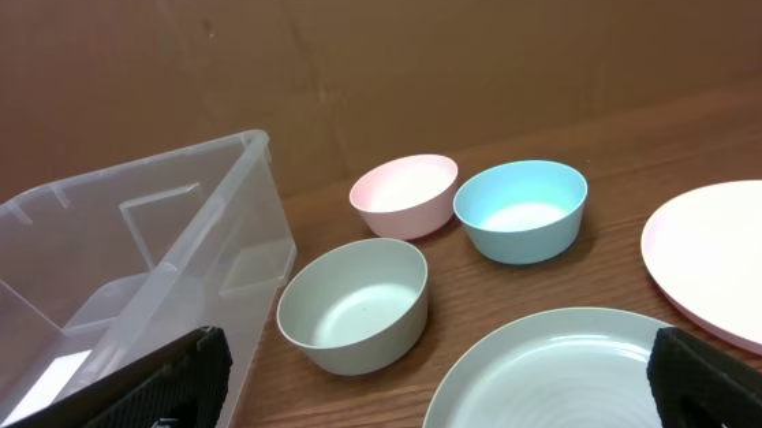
Prompt: Do you know how wide the container at (353, 302) is, in cm? Return JSON.
Response: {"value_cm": 11.6}

Prompt: Between the container at (353, 302) and the blue bowl, which is at greater depth? Return JSON.
Response: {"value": "blue bowl"}

